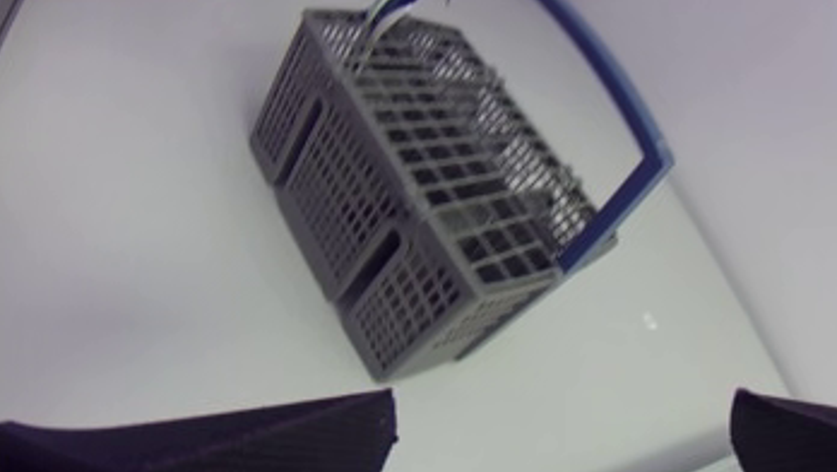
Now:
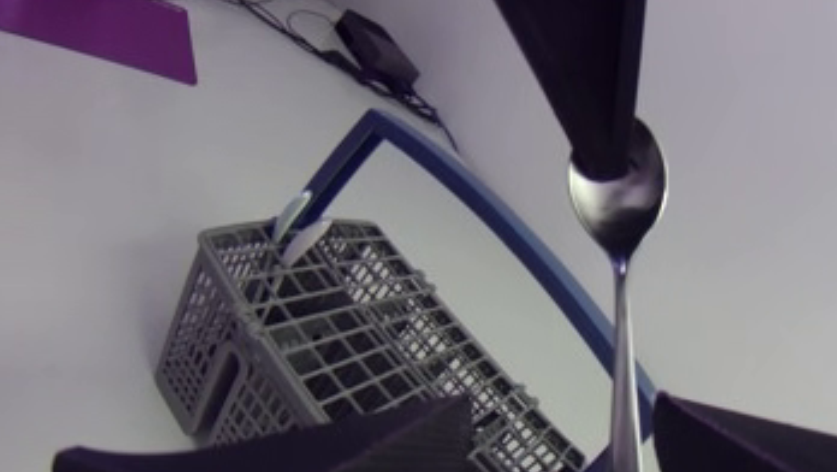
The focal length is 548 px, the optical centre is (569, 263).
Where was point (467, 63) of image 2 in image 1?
out of view
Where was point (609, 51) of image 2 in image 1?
moved
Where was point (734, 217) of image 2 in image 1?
[814, 94]
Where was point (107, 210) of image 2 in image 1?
[222, 23]
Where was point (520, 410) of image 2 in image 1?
[564, 185]
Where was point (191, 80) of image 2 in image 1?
out of view
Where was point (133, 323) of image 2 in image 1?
[236, 104]
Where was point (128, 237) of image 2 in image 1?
[240, 43]
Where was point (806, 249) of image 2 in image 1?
out of view
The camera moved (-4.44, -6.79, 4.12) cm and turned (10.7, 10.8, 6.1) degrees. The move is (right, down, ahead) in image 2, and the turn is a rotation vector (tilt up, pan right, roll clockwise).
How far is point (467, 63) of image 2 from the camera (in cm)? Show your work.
Match in image 1: out of view, so can't triangulate
Depth ≈ 106.8 cm
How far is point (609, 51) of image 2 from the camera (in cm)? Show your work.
Match in image 1: it moved, so can't triangulate
Depth ≈ 12.9 cm
